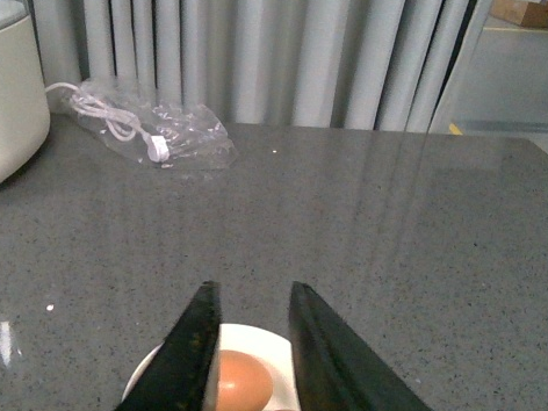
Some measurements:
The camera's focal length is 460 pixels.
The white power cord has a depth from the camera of 58.5 cm.
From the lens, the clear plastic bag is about 58.6 cm away.
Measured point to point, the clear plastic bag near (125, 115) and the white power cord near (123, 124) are 1.2 cm apart.
